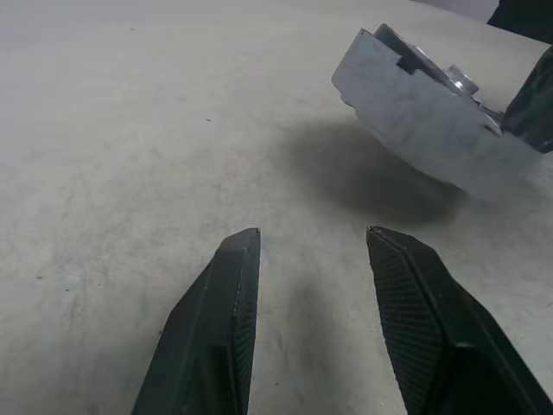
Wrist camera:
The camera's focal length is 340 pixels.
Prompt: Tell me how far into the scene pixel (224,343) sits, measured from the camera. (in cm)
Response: Roughly 6.0 cm.

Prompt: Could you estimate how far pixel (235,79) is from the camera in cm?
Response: 25.2 cm, roughly.

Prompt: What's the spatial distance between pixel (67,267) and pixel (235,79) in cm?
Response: It comes to 18.2 cm.

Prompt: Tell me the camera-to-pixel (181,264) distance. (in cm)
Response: It's 13.0 cm away.

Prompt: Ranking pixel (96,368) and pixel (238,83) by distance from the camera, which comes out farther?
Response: Pixel (238,83) is farther.

